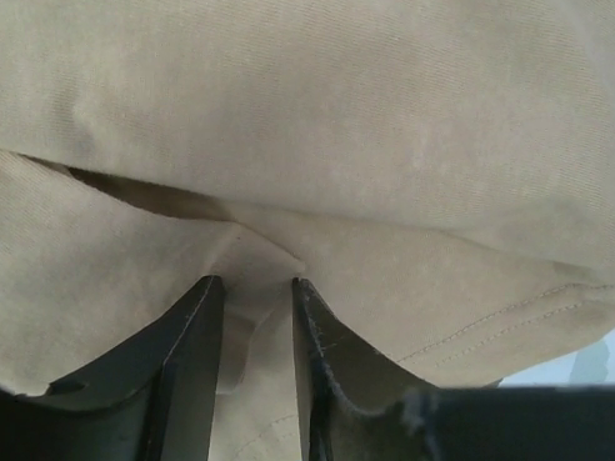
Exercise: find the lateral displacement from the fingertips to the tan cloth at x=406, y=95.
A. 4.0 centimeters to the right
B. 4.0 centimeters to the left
A. 4.0 centimeters to the right
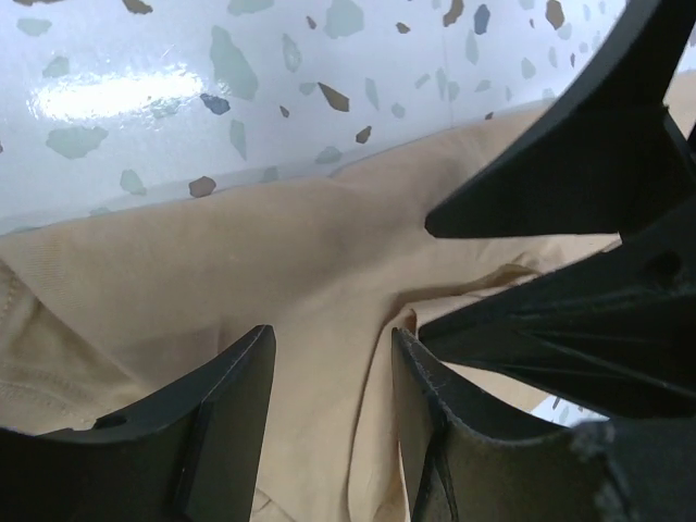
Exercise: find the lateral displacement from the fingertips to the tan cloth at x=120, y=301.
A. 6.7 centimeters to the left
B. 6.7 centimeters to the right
A. 6.7 centimeters to the left
